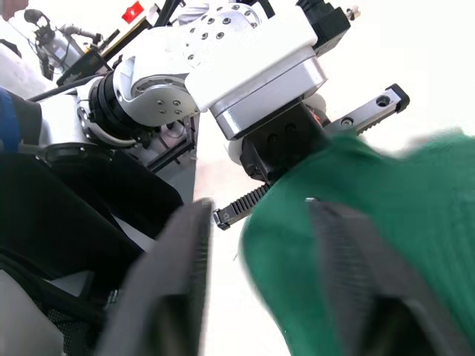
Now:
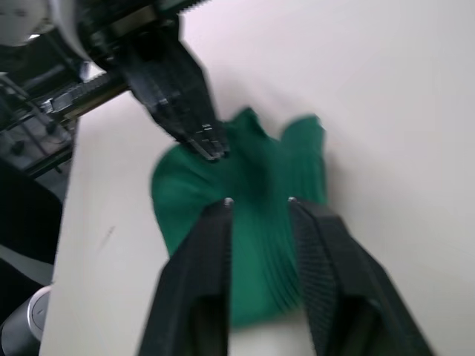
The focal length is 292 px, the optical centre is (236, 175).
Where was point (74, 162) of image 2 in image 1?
[205, 183]
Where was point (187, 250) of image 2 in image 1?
on the gripper
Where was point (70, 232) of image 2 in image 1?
hidden
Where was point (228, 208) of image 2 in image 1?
on the gripper
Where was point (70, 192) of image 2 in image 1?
hidden
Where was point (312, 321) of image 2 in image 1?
on the gripper
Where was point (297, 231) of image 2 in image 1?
on the gripper
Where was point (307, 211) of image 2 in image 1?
on the gripper
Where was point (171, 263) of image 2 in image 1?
on the gripper
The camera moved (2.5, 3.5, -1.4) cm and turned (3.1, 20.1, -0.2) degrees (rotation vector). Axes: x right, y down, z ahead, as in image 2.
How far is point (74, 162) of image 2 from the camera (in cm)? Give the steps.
In image 1: (205, 183)
Lens distortion: small
With the camera's turn undone = (205, 183) rotated by (-3.1, -20.1, 0.2) degrees = (92, 200)
Disparity in y = 200 - 162 = 38 px
Pixels from centre = 200 - 175 = 25 px
Depth = (focal length · move down - pixels from centre · move ahead) / disparity = (292 · 3.5 - 25 · (-1.4)) / 38 = (1022 - (-35)) / 38 = 1057 / 38 = 27.8 cm
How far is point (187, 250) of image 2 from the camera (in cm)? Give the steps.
In image 1: it moves with the camera, so can't triangulate
Depth by eye ≈ 7.0 cm
